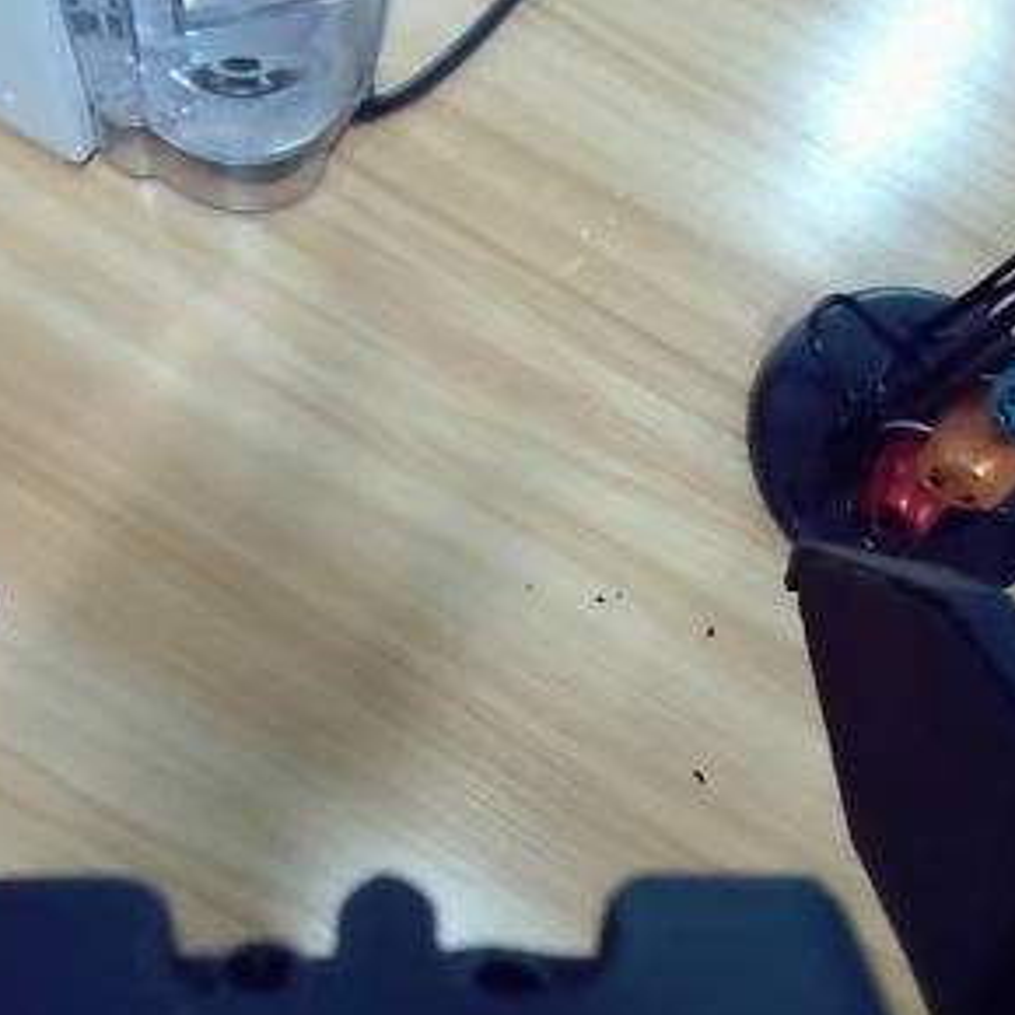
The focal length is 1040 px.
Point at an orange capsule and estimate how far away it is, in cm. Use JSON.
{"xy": [971, 463], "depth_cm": 27.7}
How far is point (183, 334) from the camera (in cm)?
33.2
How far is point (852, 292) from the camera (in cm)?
36.0
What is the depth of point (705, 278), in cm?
35.6
